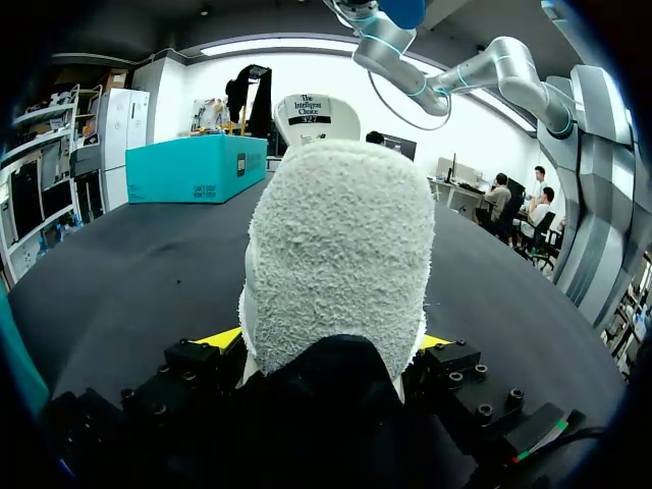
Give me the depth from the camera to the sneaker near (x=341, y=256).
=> 2.4 inches.
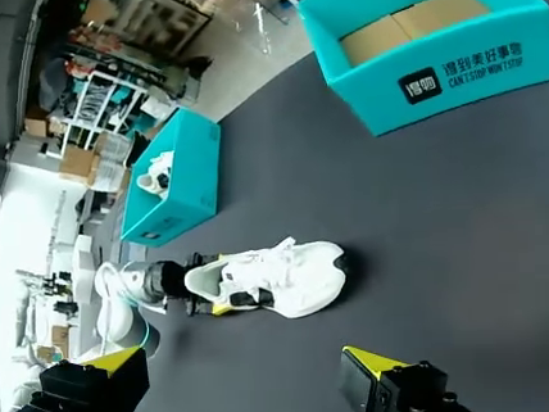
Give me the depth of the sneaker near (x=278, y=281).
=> 14.4 inches.
